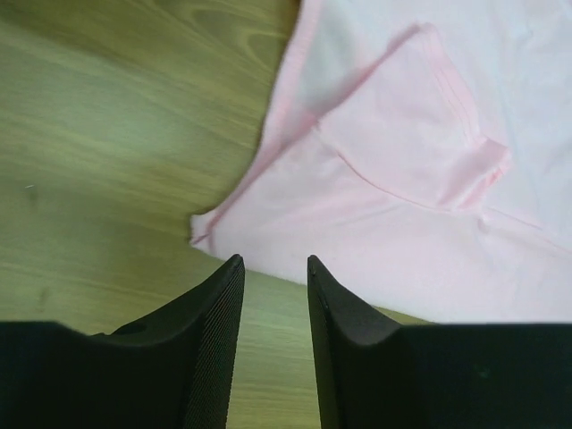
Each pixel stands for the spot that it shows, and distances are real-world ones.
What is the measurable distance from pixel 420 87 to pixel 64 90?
0.791ft

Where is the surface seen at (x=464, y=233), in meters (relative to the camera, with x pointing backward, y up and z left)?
(-0.307, -0.013, -0.155)

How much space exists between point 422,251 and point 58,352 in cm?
29.3

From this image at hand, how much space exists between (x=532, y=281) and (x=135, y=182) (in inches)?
15.01

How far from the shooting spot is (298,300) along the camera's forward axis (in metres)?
0.258

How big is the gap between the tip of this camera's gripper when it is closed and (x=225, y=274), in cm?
3.5

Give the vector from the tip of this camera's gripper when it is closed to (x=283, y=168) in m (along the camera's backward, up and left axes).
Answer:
(-0.091, 0.053, -0.003)

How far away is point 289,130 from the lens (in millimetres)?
237

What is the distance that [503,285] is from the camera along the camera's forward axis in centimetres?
33.8

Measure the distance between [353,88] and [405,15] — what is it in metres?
0.070

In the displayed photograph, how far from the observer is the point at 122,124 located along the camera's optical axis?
0.201 metres

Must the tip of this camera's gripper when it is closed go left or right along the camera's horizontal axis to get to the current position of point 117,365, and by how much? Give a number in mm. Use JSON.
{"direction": "left", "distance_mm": 16}

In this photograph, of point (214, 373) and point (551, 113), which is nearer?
point (214, 373)

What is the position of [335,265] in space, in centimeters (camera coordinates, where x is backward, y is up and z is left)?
(-26.6, -3.6, -3.6)

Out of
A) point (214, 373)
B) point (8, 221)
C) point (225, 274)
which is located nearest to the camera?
point (214, 373)

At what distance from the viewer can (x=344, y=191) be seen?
260 mm

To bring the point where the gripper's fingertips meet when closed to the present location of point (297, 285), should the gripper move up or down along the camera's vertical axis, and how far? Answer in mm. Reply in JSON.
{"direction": "down", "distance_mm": 30}

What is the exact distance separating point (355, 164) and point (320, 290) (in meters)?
0.173

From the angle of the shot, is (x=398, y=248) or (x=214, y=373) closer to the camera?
(x=214, y=373)

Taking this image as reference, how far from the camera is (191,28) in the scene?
208 mm

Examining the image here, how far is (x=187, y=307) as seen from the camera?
0.292 ft

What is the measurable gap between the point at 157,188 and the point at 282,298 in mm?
115

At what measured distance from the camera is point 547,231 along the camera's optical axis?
352mm

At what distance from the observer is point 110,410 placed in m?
0.045

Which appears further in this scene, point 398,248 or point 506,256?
point 506,256

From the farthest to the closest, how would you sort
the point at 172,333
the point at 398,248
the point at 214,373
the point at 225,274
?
the point at 398,248 → the point at 225,274 → the point at 214,373 → the point at 172,333

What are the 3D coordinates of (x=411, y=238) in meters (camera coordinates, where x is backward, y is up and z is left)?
(-0.288, -0.016, -0.102)
